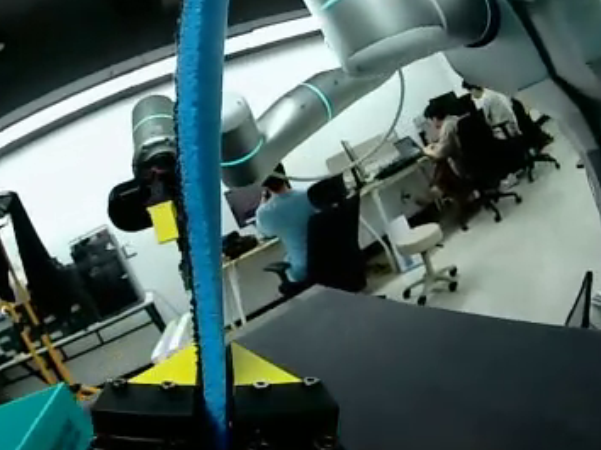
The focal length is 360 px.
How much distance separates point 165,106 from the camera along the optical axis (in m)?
0.542

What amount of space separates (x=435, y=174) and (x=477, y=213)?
0.619 metres

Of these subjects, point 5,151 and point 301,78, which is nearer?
point 5,151

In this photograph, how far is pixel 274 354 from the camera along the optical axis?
28.17 inches

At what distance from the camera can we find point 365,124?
3.842 metres

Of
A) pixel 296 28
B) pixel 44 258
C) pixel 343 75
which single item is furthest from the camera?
pixel 296 28

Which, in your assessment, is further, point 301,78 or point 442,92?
point 442,92

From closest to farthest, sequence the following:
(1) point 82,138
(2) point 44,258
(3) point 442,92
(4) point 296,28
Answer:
(2) point 44,258, (1) point 82,138, (4) point 296,28, (3) point 442,92

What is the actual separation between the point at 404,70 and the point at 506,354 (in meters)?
4.477

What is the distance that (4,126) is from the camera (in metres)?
2.130

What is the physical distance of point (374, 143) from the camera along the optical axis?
12.477 ft

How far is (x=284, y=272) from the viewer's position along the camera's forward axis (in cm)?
223.4

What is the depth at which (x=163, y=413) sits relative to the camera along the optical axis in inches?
2.65

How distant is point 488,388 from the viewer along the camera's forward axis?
0.348 metres

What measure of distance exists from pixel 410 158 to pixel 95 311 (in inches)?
123.51

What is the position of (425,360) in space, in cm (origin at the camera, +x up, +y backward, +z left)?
(-19.1, -47.0, -18.7)

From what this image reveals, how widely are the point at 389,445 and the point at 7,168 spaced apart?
3557mm

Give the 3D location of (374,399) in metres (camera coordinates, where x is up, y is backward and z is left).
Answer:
(-0.231, -0.437, -0.110)

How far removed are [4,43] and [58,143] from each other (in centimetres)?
113.8

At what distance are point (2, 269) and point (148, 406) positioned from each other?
2491 mm

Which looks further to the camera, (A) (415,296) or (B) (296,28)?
(B) (296,28)

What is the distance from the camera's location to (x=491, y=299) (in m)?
1.858

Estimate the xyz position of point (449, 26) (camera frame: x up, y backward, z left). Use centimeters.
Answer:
(24.6, -38.7, -20.8)
